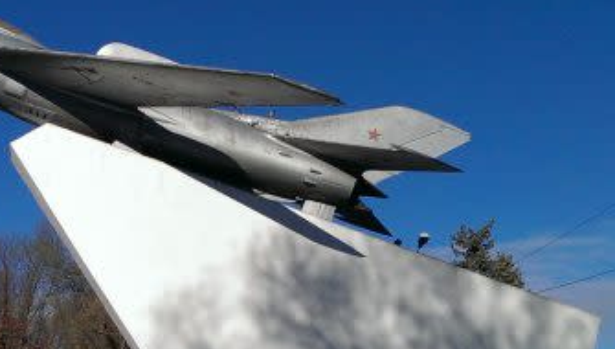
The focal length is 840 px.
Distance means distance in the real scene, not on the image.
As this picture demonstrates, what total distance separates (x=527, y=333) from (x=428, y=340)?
6.50 ft

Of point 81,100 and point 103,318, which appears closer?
point 81,100

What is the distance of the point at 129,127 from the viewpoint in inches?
583

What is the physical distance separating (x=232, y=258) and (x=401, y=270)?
124 inches

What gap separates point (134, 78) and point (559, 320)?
877cm

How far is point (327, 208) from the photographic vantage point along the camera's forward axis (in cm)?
1584

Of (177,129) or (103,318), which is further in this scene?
(103,318)

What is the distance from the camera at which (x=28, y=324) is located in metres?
34.9

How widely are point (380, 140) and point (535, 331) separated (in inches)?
177

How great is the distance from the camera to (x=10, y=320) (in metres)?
33.8

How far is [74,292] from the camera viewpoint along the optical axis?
36.5 meters

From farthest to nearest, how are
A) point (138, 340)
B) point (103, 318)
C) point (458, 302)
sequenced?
point (103, 318) > point (458, 302) > point (138, 340)

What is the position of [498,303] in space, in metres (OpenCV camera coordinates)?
(3.44, 2.37, 15.59)

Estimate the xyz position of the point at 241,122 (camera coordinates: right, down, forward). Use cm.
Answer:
(-124, -96, 1570)

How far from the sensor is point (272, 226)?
14.5 meters

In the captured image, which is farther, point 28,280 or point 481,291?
point 28,280

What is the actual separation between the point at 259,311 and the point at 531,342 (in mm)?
5133

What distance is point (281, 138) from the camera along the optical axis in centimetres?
1587

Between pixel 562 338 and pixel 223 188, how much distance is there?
6751 millimetres

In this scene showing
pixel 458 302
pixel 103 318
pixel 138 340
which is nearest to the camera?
pixel 138 340

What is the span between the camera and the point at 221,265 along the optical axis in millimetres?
13900

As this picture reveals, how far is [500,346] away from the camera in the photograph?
15271mm

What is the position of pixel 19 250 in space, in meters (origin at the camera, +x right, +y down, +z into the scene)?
(-13.37, 3.49, 37.72)
